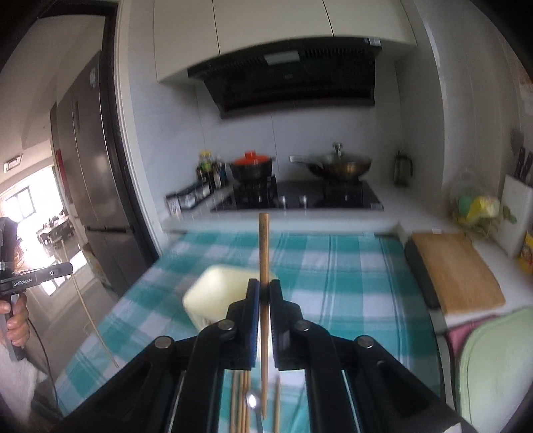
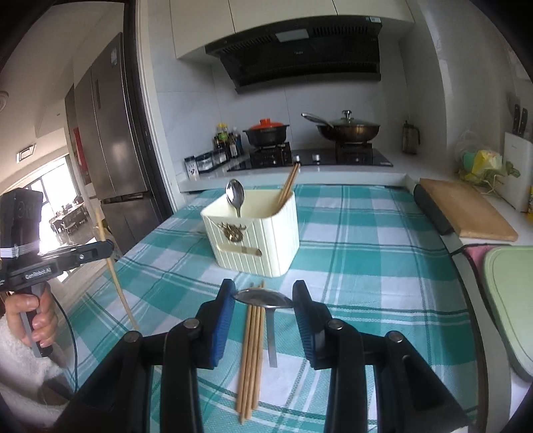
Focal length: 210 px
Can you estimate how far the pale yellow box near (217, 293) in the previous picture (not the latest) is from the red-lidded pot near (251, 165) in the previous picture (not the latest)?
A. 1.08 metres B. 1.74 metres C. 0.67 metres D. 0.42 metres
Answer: C.
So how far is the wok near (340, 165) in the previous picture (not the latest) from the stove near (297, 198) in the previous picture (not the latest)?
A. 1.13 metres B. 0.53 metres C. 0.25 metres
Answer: C.
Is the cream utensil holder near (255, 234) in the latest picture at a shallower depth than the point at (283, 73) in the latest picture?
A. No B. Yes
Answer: B.
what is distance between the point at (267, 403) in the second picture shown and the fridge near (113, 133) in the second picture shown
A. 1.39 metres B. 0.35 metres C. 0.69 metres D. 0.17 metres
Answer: A.
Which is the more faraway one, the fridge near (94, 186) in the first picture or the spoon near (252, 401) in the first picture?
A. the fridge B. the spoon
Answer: A.
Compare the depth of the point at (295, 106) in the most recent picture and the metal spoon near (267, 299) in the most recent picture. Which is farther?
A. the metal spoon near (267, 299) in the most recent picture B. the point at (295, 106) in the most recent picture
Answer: B.
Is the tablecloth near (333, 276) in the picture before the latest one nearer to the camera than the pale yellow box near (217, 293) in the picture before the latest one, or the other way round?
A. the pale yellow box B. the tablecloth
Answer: A.
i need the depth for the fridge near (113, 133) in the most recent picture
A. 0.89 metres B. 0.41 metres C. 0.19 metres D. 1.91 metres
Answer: A.
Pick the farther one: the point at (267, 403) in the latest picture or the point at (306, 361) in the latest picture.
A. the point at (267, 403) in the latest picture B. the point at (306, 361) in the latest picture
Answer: B.
